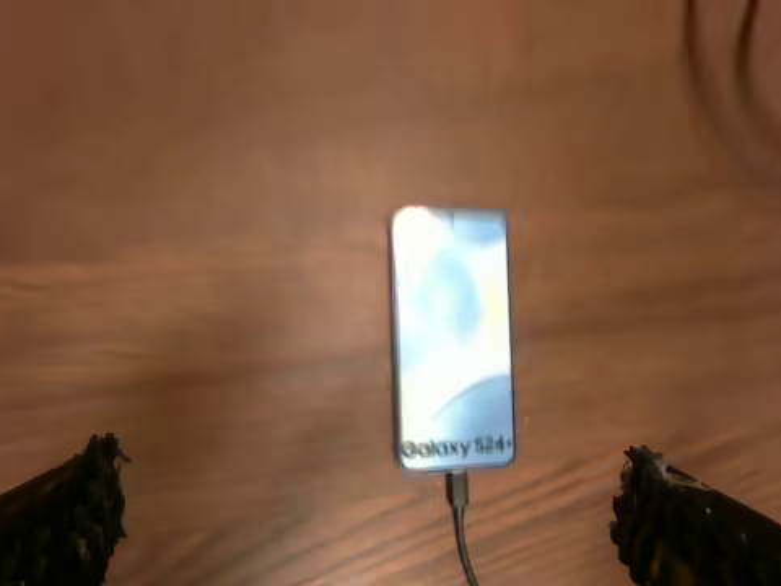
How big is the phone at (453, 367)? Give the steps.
Real size ≈ 16.2 cm
Opposite edges: (450, 209), (456, 470)
Apparent size = √((456 - 450)² + (470 - 209)²) = 261 px
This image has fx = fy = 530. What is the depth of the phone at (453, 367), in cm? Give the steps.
Distance from the camera = focal length · real size / apparent size = 530 · 16.2 / 261 = 32.9 cm
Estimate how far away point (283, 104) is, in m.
0.326
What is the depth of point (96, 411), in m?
0.296
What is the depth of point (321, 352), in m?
0.320
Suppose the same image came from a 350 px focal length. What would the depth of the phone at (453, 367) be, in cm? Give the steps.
Distance from the camera = focal length · real size / apparent size = 350 · 16.2 / 261 = 21.7 cm
